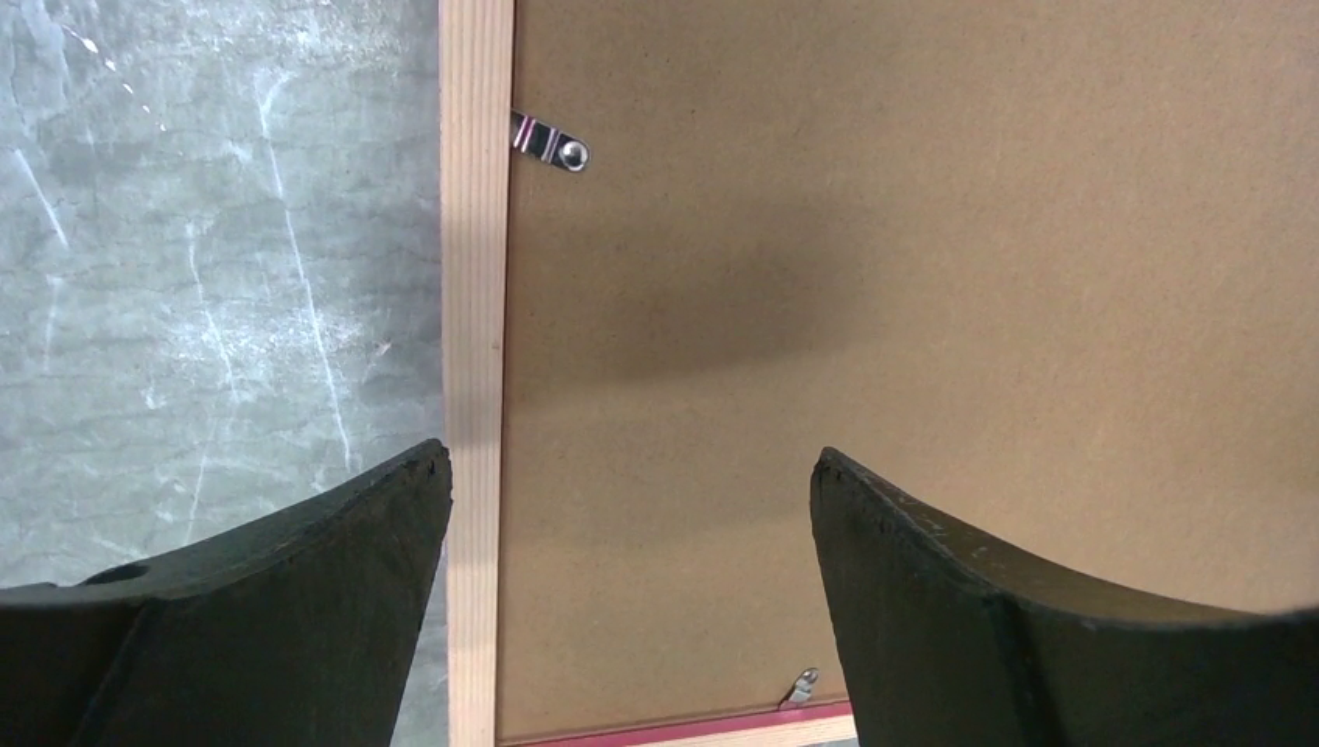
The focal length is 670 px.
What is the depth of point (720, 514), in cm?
21.2
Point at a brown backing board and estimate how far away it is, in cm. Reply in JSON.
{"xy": [927, 240], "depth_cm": 19.1}
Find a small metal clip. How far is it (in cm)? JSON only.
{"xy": [542, 140], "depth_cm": 15.7}
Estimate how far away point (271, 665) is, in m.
0.080
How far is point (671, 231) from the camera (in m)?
0.173
